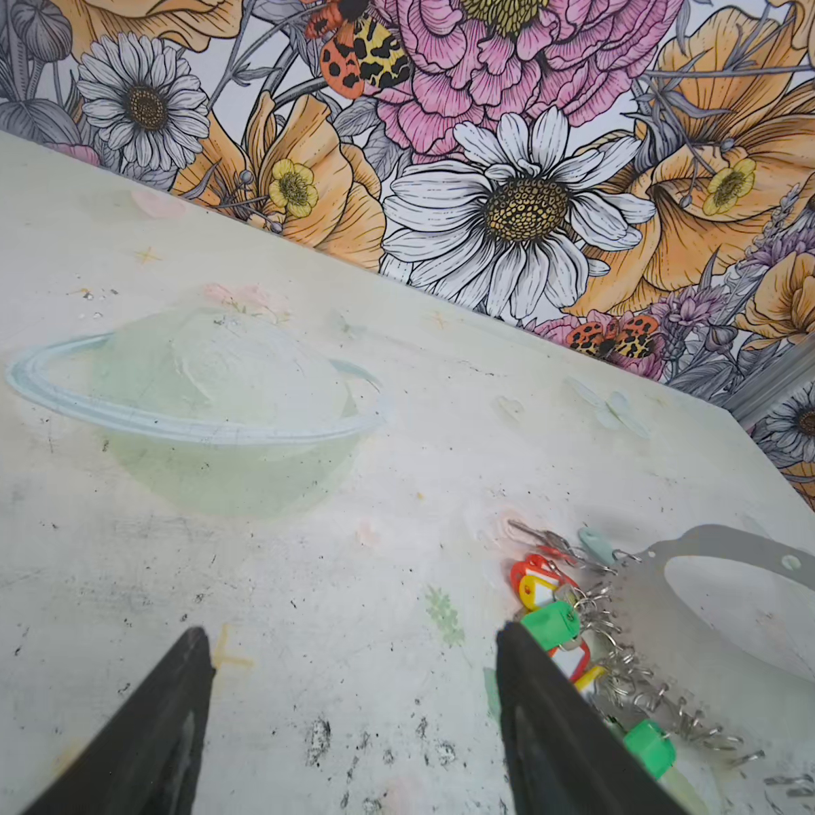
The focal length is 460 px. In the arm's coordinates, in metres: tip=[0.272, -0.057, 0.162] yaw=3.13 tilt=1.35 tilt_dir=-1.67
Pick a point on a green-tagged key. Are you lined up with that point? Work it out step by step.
Green-tagged key: pixel (551, 623)
Going straight down, the gripper lands at: (204, 811)
Gap right in the picture ≈ 0.202 m
Gap up in the picture ≈ 0.098 m
Picture right, in the arm's axes = (cos(yaw), sin(yaw)) = (cos(3.13), sin(3.13)) = (-1.000, 0.012)
Picture up, in the arm's axes = (-sin(yaw), cos(yaw)) = (-0.012, -1.000)
Move = gap right × picture right + gap up × picture up = 0.202 × (-1.000, 0.012) + 0.098 × (-0.012, -1.000) = (-0.203, -0.096) m
Target = tip + move = (0.272, -0.057) + (-0.203, -0.096) = (0.069, -0.153) m
Length of the move = √((-0.203)² + (-0.096)²) = 0.225 m
Lined up (within 0.02 m)? 0.225 ≥ 0.02, so no
